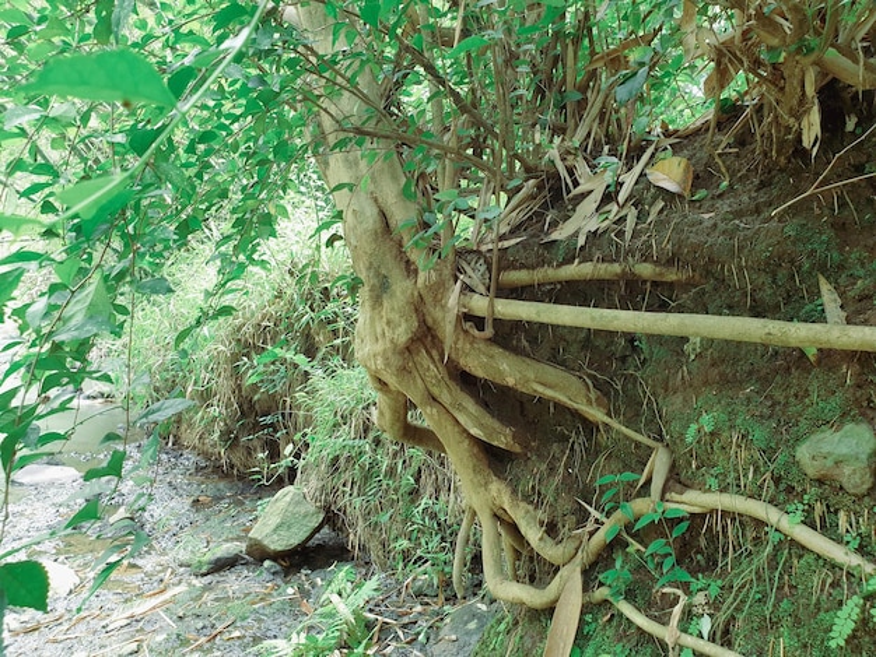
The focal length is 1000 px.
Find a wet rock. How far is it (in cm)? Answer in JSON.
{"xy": [284, 526], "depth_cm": 360.0}
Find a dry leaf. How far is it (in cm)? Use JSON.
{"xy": [581, 210], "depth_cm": 241.3}
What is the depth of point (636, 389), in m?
2.392
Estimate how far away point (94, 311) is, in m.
1.581
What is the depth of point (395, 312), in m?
2.495
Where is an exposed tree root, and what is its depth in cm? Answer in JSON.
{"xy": [773, 520], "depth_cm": 208.2}
